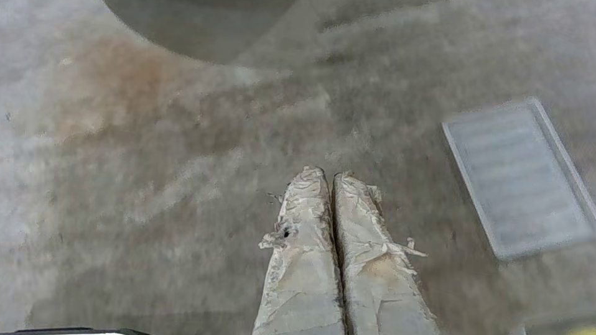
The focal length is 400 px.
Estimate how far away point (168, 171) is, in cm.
76.8
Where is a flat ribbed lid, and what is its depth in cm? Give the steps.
Position in the image: (520, 176)
Opposite edges: (493, 107), (552, 247)
Size in pixels = sqrt((552 - 493)^2 + (247 - 107)^2) = 152 px
True size ≈ 27.1 cm
Depth = focal length * true size / size in pixels = 400 * 27.1 / 152 = 71.3 cm
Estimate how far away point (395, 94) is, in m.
0.771
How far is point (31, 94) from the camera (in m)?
0.869
